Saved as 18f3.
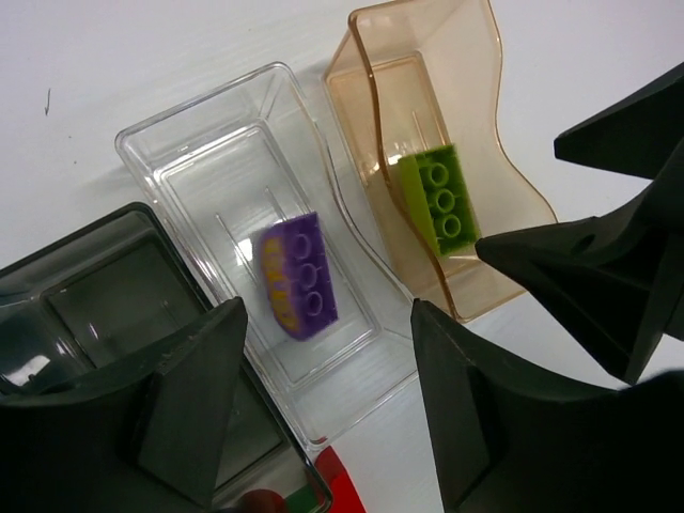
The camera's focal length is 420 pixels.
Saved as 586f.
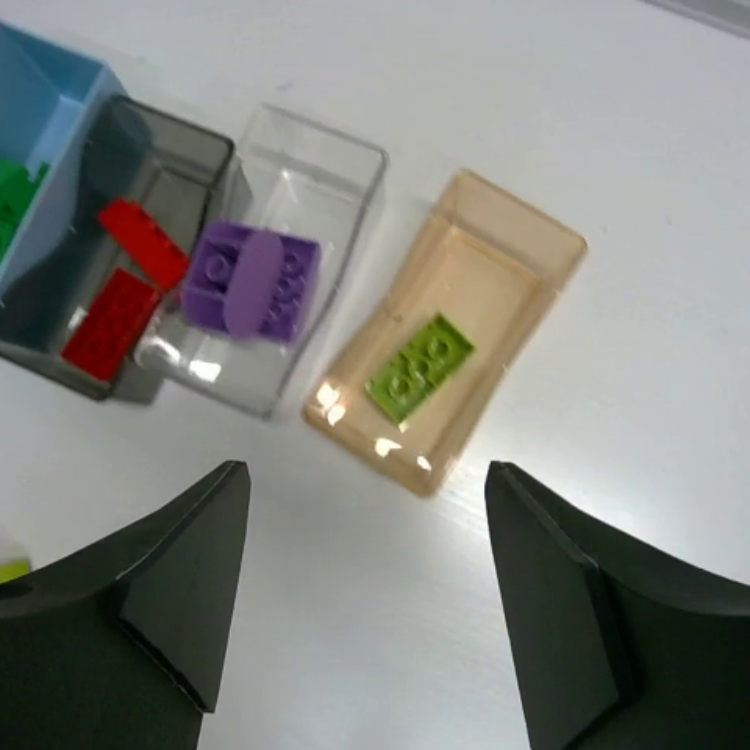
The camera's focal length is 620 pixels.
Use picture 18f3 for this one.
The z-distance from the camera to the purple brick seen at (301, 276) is 223mm.
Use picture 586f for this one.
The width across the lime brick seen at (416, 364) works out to 32mm.
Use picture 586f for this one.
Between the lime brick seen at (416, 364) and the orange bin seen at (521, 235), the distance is 95mm.
